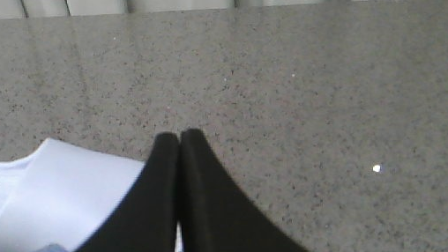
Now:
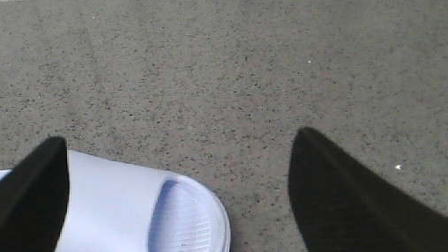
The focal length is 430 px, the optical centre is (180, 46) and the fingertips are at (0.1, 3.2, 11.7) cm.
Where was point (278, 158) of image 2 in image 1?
[260, 159]
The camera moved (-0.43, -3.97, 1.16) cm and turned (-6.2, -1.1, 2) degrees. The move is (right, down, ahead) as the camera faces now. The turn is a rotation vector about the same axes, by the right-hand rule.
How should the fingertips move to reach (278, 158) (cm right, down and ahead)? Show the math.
Match in image 1: (260, 159)
Lens distortion: small
With the camera's turn undone = (260, 159) rotated by (6.2, 1.1, -2) degrees = (270, 108)
Parallax in y = 108 - 158 = -50 px
Pixels from centre = 108 - 46 = 62 px
Depth = (focal length × move down - pixels from centre × move ahead) / parallax = (430 × (-3.97) - 62 × 1.16) / (-50) = (-1707.1 - 71.92) / (-50) = -1779.02 / (-50) = 35.6 cm
Right of the camera = (x - centre x) × depth / focal length = (278 - 180) × 35.6 / 430 = 8.1 cm
Down from the camera = (y - centre y) × depth / focal length = (158 - 46) × 35.6 / 430 = 9.3 cm
Offset = (right, down, depth) - fingertips = (8.1, 9.3, 35.6) - (0.1, 3.2, 11.7) = (8.0, 6.1, 23.9) cm
If I closed now, would that point be between the fingertips? no
